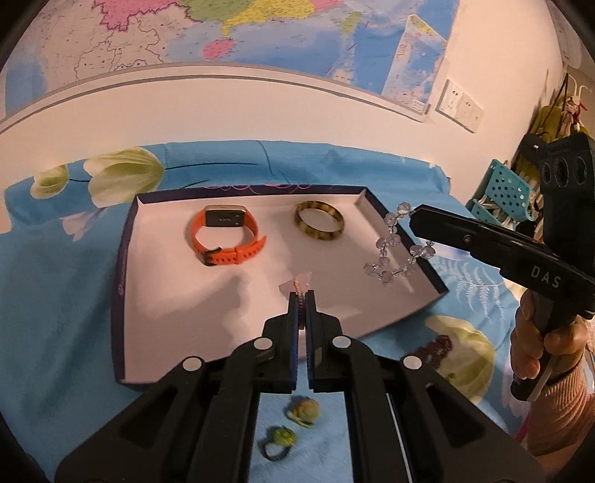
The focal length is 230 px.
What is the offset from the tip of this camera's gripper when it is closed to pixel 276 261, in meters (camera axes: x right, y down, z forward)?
(-0.021, -0.014, 0.086)

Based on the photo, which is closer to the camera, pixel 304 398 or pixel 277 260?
pixel 304 398

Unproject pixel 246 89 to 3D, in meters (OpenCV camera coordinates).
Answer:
(-0.069, -0.198, 0.250)

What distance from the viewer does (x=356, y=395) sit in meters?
0.053

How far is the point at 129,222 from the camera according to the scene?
17.1cm

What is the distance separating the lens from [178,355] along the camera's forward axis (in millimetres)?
132

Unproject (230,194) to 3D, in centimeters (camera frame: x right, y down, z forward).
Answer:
(-7.6, -5.0, 24.1)

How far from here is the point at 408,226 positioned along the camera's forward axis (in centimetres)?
32.2

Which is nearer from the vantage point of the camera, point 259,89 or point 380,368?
point 380,368

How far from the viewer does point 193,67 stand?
0.197 metres

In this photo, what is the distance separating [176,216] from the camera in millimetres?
220

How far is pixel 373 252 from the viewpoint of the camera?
261 millimetres

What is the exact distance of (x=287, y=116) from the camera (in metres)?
0.302

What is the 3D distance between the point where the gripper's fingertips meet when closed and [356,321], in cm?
8.7

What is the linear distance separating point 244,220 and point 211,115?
0.160m

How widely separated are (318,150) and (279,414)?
1.150 ft

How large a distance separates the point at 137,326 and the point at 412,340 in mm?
240

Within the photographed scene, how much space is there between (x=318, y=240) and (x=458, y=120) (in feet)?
1.750

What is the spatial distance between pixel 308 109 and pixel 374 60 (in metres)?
0.146

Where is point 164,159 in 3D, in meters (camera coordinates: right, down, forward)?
(-0.176, -0.105, 0.250)

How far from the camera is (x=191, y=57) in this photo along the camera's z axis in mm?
186

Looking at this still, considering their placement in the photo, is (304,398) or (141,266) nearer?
(304,398)

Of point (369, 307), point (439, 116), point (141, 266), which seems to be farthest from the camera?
point (439, 116)

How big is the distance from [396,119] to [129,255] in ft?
1.554

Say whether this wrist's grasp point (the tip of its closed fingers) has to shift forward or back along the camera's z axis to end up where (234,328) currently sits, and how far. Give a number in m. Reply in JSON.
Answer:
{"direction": "forward", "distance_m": 0.030}

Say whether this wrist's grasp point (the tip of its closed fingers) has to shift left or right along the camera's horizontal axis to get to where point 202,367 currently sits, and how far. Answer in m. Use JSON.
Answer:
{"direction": "left", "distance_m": 0.033}

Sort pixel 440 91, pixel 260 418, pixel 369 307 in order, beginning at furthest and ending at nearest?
pixel 440 91 → pixel 369 307 → pixel 260 418
